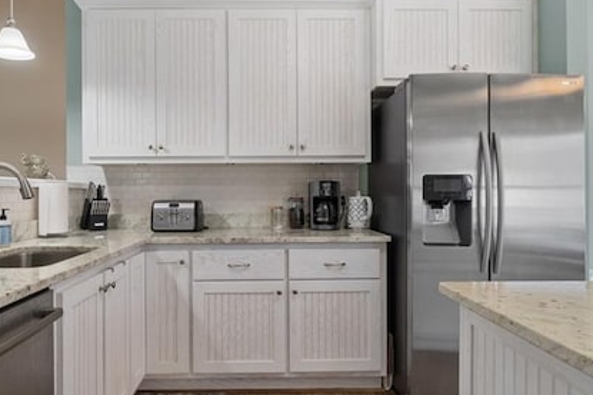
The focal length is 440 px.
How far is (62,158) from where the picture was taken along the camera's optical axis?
14.3 ft

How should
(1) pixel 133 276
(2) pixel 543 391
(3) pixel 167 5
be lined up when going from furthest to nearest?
(3) pixel 167 5, (1) pixel 133 276, (2) pixel 543 391

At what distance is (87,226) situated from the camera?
2.75 m

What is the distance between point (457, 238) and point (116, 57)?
228 centimetres

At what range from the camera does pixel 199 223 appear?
2810 millimetres

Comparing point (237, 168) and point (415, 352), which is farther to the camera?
point (237, 168)

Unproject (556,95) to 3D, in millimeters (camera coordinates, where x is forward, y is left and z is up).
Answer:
(2355, -1329, 525)

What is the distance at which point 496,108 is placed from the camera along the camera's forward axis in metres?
2.32

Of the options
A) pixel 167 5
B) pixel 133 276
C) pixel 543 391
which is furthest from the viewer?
pixel 167 5

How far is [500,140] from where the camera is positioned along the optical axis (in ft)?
7.62

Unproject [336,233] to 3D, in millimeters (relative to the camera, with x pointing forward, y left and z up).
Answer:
(2665, -234, -218)

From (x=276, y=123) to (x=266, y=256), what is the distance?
866mm

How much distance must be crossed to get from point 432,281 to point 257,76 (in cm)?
160

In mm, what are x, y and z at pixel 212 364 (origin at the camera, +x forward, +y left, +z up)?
(2474, 480, -940)

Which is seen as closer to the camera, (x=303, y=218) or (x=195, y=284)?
(x=195, y=284)

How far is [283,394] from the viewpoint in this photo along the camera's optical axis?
8.32ft

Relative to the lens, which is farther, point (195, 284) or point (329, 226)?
point (329, 226)

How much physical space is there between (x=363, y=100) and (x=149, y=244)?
5.18 ft

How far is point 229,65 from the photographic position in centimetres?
278

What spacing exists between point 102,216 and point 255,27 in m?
1.54

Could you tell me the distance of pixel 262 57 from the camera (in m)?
2.80

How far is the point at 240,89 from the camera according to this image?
2.79m

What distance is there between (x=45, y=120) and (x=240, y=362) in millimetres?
3316
